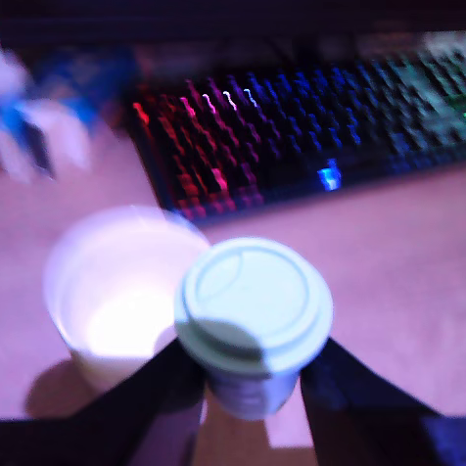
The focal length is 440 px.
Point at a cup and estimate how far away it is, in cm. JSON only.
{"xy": [254, 306], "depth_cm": 10.1}
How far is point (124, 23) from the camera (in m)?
0.261
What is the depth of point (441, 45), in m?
0.511
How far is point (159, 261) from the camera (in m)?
0.251
